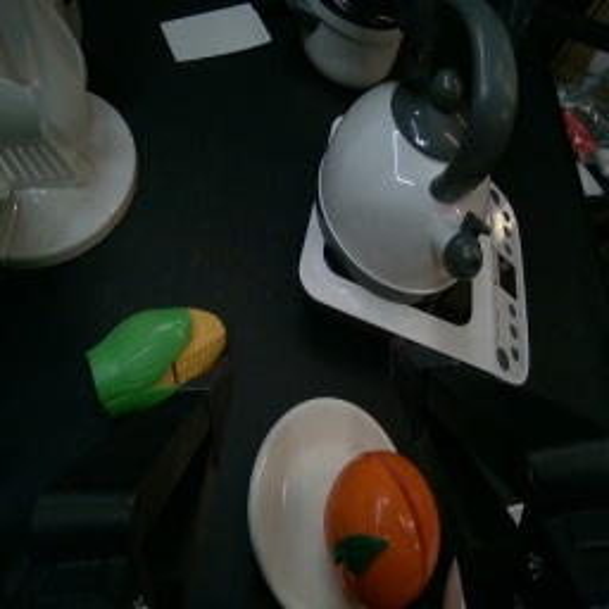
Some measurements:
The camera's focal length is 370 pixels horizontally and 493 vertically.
**Question:** So how far away from us is pixel <63, 510> in this picture? I need it in cm. Roughly is fine. Tell me briefly.
**Answer:** In camera coordinates, pixel <63, 510> has a depth of 7 centimeters.

**Question:** Under 11 centimeters from the camera, pixel <574, 507>?
**Answer:** yep

**Question:** Judging from the image, how far is pixel <63, 510> from pixel <564, 515>? I need it in cm. Roughly is fine. Use a full sentence.
**Answer:** The vector from pixel <63, 510> to pixel <564, 515> has a length of 10 centimeters.

**Question:** How far are pixel <70, 526> and pixel <574, 507> from each other? I need it in cm. Roughly is fine. Tell me briefly.
**Answer:** Going straight from pixel <70, 526> to pixel <574, 507> covers 10 centimeters.

**Question:** What's the camera's distance to pixel <564, 515>? I need it in cm. Roughly is fine. Tell me briefly.
**Answer:** Along the camera's viewing axis, pixel <564, 515> is 7 centimeters out.

**Question:** What's the z-distance of pixel <70, 526> from the camera? I need it in cm. Roughly is fine. Tell me briefly.
**Answer:** By my estimate, pixel <70, 526> is 7 centimeters from the camera.

